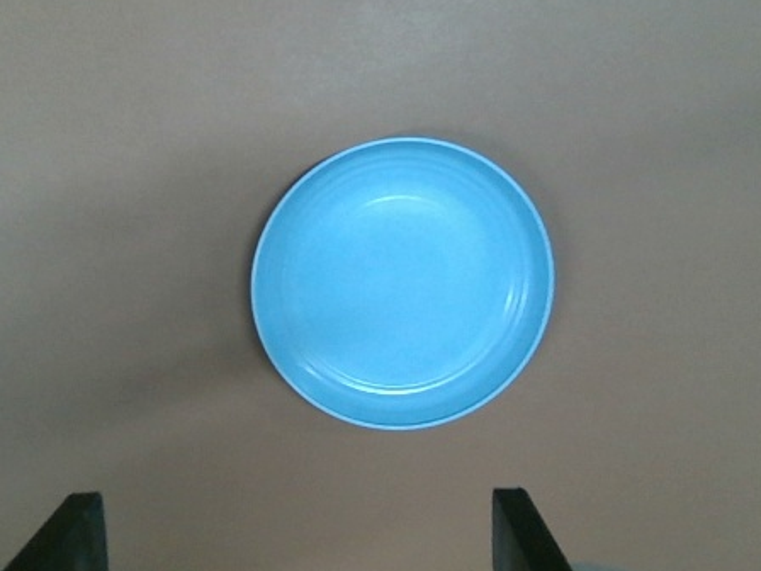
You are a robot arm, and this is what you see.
Q: Could you work out how far sideways the hand needs to shift to line up with the blue plate at 403,282? In m, please. Round it.
A: 0.05 m right.
Q: find the forward offset of the blue plate at 403,282 from the fingertips along the gripper's axis
In m, please. Round it.
A: 0.29 m.
